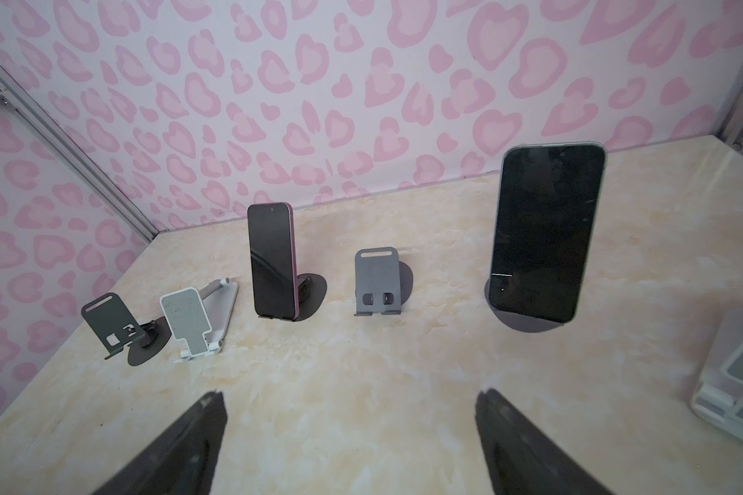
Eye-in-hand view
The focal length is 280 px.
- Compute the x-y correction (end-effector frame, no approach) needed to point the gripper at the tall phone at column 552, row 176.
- right by 0.17 m, up by 0.03 m
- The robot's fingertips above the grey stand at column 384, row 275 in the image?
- no
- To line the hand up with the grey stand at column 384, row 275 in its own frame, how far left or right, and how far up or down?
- right by 0.05 m, down by 0.10 m
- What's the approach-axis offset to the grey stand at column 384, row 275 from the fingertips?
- about 0.24 m
